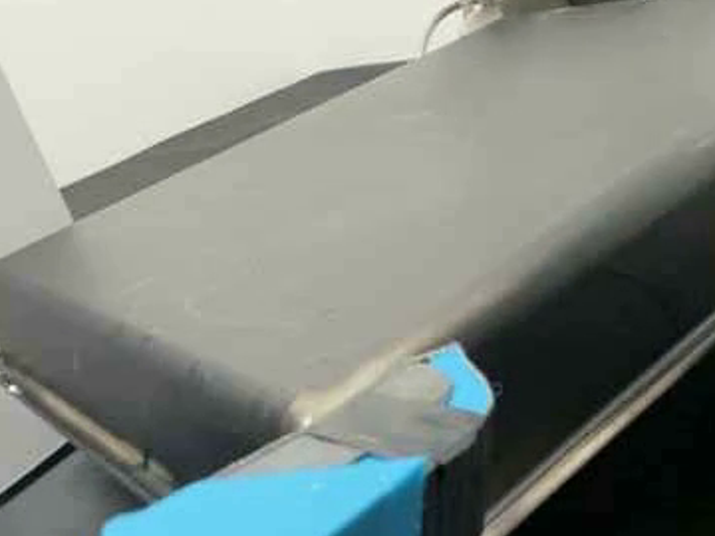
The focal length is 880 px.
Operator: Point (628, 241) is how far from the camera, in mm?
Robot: The z-distance from the camera to point (628, 241) is 245 mm.
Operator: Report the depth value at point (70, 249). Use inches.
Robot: Point (70, 249) has a depth from the camera of 15 in.
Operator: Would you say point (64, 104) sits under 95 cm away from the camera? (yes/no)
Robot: No
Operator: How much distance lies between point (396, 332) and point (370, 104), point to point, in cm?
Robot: Measured point to point, point (396, 332) and point (370, 104) are 28 cm apart.
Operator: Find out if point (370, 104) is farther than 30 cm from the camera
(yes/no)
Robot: Yes
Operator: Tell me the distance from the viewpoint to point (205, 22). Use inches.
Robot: The z-distance from the camera to point (205, 22) is 60 in.
